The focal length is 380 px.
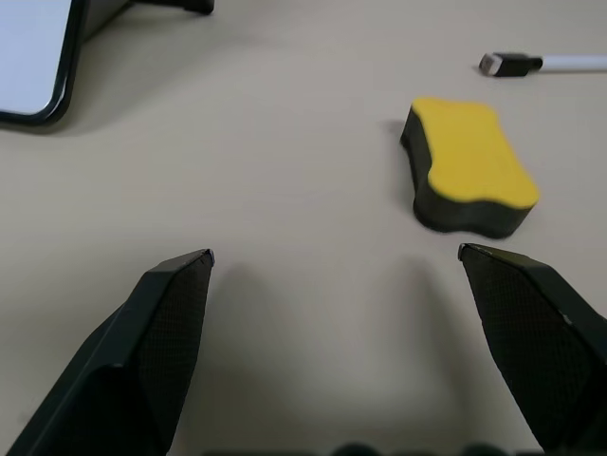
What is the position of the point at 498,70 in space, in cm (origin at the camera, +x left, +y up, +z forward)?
(-12.5, 9.8, 23.1)

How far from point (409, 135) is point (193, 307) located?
0.127m

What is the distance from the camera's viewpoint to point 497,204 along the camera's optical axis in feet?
0.427

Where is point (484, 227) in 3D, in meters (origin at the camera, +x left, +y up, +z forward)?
(-0.070, 0.000, 0.141)

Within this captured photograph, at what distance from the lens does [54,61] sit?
5.83 inches

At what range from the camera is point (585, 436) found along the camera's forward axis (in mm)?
61

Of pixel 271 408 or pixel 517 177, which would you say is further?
pixel 517 177

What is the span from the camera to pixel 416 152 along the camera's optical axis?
157 mm

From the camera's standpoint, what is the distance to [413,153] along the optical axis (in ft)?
0.531

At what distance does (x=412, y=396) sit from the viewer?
0.101m

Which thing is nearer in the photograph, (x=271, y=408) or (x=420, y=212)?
(x=271, y=408)

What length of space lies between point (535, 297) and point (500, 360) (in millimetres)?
20

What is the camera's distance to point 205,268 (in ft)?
0.310

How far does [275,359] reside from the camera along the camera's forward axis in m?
0.106

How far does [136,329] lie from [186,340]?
1.9 cm

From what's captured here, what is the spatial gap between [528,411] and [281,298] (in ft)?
0.230

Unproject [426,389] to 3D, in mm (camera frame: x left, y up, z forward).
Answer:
(-35, -44, 103)

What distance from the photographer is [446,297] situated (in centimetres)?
12.6

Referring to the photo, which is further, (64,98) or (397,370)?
(64,98)

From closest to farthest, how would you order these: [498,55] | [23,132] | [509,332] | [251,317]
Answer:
[509,332]
[251,317]
[23,132]
[498,55]

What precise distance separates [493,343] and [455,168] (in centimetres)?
7.2

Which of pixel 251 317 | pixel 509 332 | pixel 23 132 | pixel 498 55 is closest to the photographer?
pixel 509 332

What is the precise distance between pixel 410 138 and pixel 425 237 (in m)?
0.049
